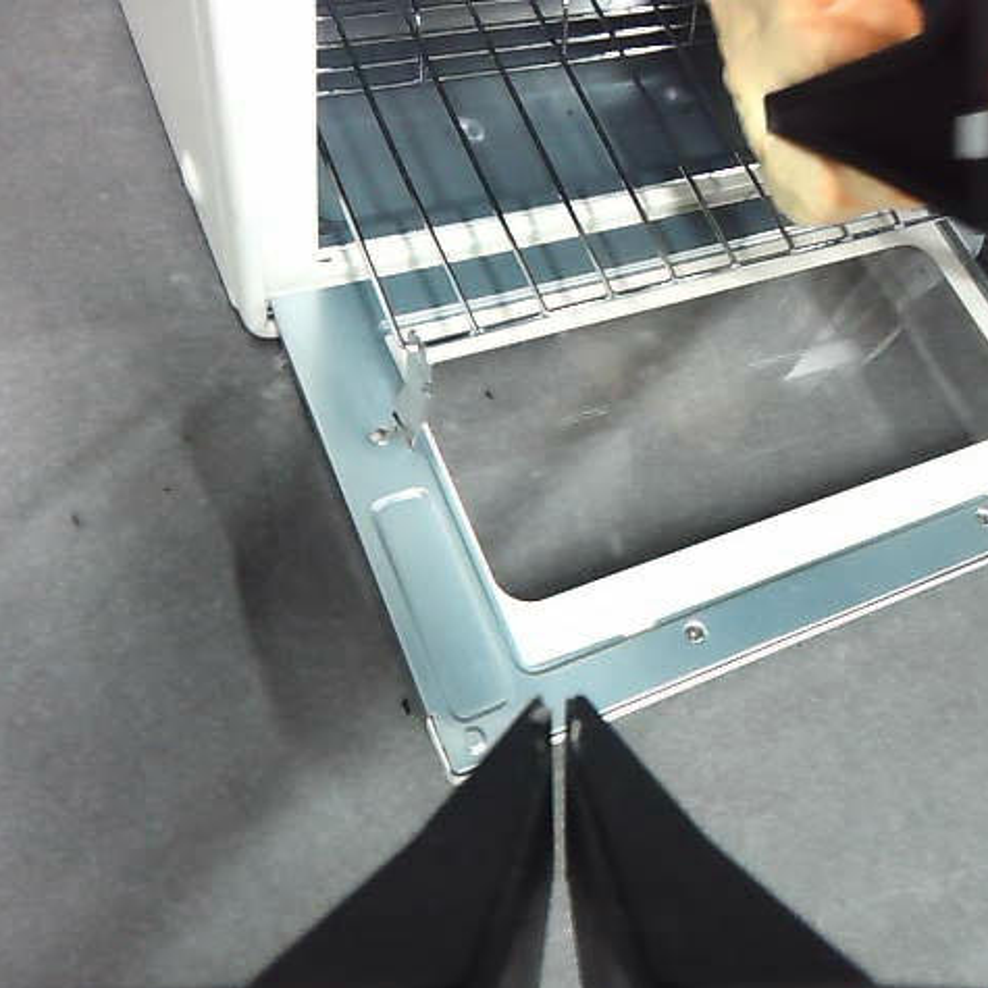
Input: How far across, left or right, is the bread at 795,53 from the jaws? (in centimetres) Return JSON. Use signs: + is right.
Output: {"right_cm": 6.6}
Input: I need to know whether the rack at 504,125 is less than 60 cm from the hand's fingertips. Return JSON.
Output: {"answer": true}
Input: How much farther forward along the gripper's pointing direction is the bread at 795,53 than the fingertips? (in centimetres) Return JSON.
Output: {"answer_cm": 18.0}
